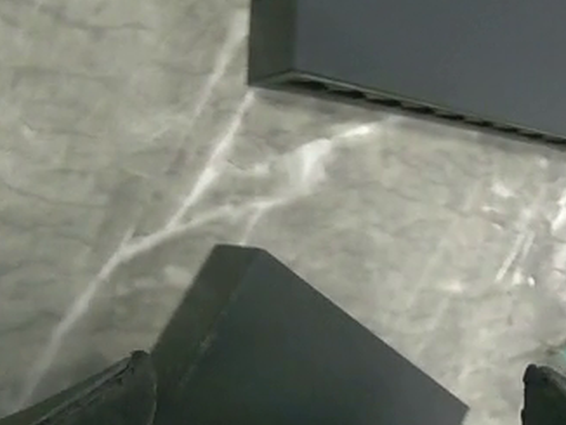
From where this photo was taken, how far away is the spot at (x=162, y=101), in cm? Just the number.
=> 18.9
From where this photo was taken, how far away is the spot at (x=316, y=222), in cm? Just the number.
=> 21.6
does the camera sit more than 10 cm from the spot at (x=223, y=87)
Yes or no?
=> Yes
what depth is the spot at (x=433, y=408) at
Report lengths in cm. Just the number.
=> 21.0
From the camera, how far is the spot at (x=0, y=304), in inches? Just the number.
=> 6.6
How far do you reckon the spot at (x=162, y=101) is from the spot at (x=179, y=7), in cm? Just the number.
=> 2.6
